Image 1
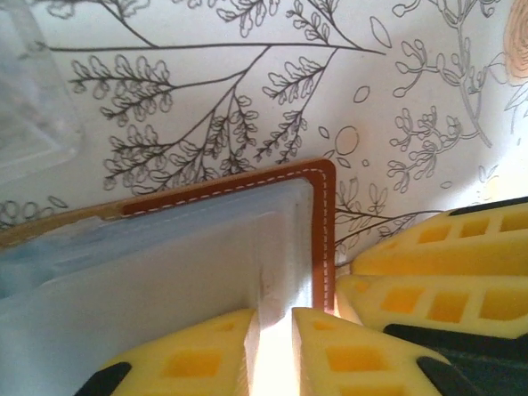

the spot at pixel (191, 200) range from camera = 8.3 centimeters.
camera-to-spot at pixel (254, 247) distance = 8.4 centimeters.
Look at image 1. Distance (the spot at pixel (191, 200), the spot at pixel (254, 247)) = 1.9 centimeters.
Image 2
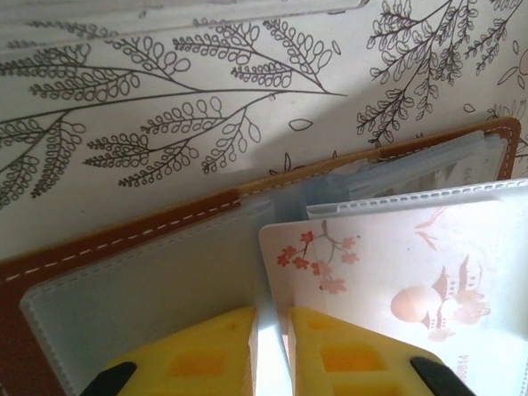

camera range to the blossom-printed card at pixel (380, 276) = 8.3 centimeters.
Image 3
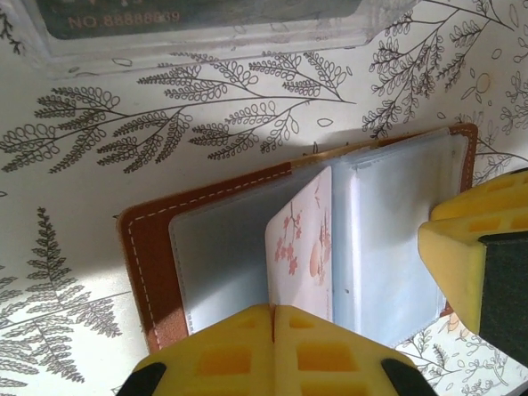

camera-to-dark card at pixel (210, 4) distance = 9.8 centimeters.
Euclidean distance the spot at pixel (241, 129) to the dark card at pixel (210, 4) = 3.7 centimeters.
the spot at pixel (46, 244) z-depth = 9.9 centimeters.
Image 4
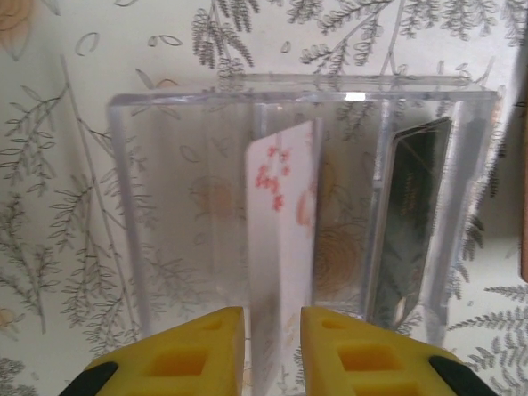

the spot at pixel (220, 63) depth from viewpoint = 13.3 centimeters.
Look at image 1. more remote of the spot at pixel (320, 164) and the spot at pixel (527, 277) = The spot at pixel (320, 164).
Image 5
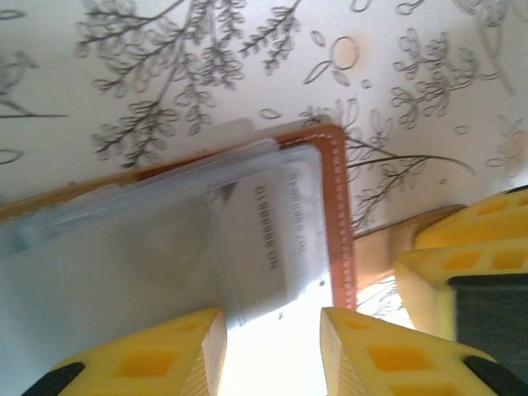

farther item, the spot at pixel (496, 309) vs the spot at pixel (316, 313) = The spot at pixel (316, 313).
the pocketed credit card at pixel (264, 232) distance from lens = 9.1 centimeters.
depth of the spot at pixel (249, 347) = 9.9 centimeters.
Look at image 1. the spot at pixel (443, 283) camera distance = 8.4 centimeters.
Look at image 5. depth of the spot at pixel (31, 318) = 7.2 centimeters.
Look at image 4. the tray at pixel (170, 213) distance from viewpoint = 15.5 centimeters.
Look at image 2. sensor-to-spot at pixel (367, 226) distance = 7.8 centimeters.
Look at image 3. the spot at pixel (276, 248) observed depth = 9.2 centimeters.
